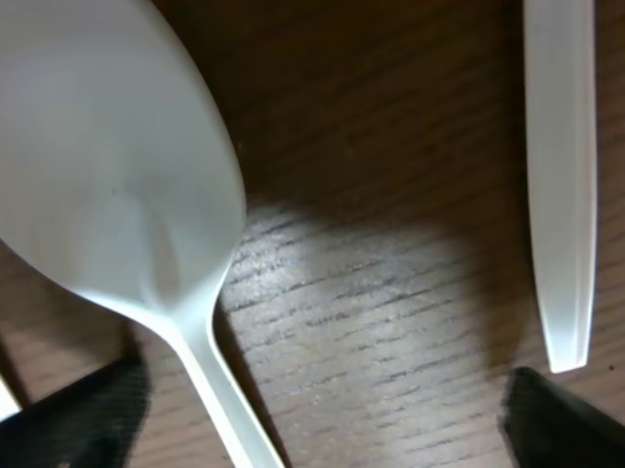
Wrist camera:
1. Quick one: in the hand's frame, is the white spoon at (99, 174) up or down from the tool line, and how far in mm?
Up: 53 mm
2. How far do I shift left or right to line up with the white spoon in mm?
Left: 33 mm
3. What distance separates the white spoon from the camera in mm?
65 mm
